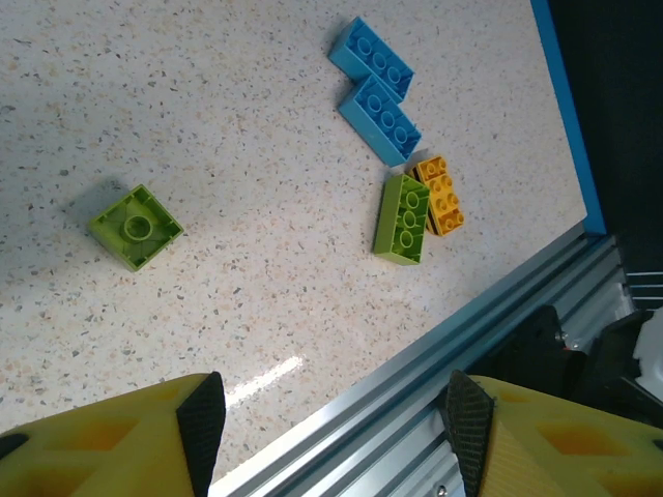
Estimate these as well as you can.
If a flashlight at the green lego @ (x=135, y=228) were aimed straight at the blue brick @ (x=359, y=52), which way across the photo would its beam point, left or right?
Right

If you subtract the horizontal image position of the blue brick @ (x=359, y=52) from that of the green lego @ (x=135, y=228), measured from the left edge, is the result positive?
No

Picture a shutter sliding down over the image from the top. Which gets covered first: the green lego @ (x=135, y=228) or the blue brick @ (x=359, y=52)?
The blue brick

